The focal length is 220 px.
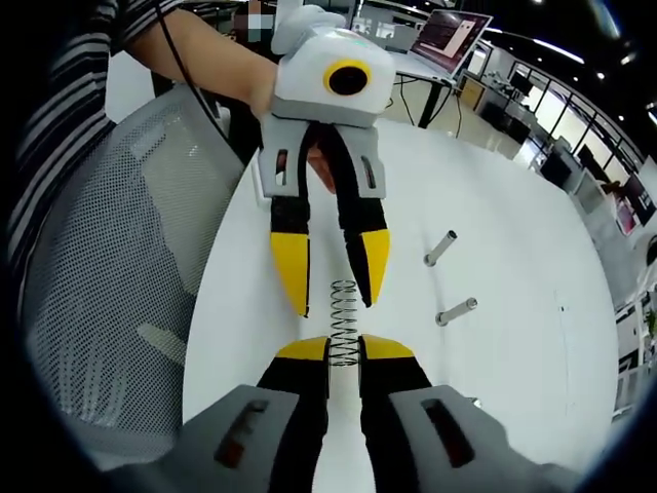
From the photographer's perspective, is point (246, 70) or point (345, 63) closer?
point (345, 63)

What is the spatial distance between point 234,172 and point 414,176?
29.4 centimetres

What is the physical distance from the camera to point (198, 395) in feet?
0.440

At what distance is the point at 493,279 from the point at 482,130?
4099 mm

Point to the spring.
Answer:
(344, 313)

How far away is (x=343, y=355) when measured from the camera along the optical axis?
0.366ft

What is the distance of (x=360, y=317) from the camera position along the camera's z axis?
204 mm

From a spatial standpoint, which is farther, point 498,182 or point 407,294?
point 498,182

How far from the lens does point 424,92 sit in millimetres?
3050

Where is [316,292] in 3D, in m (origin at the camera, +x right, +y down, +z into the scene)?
(-0.020, 0.049, 0.214)

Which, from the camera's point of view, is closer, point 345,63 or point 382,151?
point 345,63

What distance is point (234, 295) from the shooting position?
0.199 m

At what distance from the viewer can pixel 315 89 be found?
0.341 ft

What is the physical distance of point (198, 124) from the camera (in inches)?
8.48

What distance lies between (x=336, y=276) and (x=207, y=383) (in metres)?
0.174

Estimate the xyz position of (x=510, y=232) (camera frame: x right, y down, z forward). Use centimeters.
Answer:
(32.4, -1.9, 31.0)

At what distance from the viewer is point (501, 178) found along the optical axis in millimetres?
423

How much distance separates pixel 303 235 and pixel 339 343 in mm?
64
